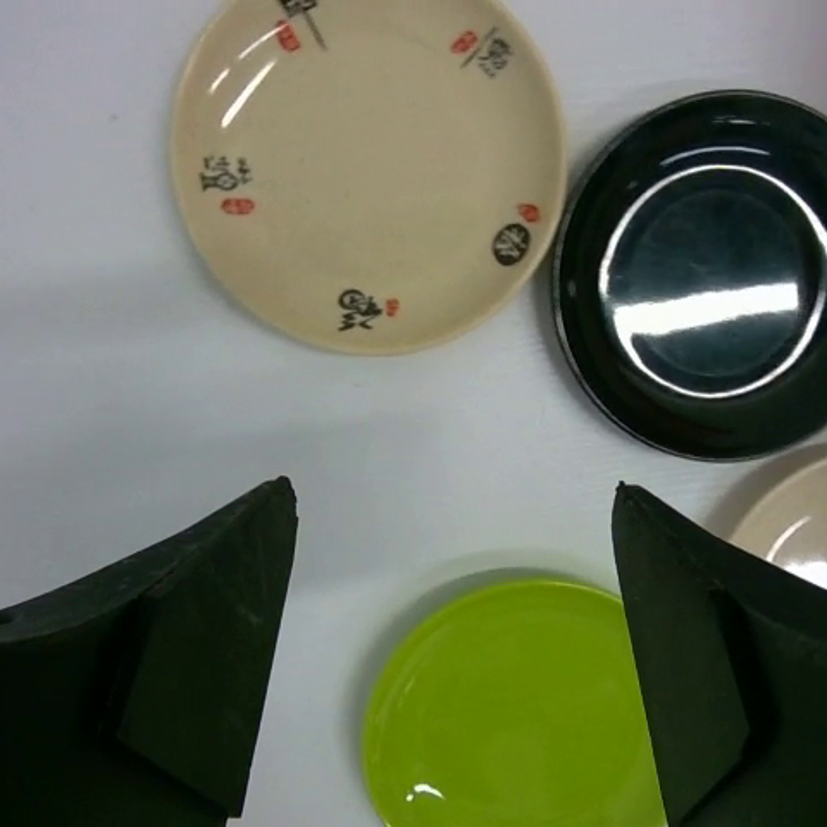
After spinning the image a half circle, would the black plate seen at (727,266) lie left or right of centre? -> left
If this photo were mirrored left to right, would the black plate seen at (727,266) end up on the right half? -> no
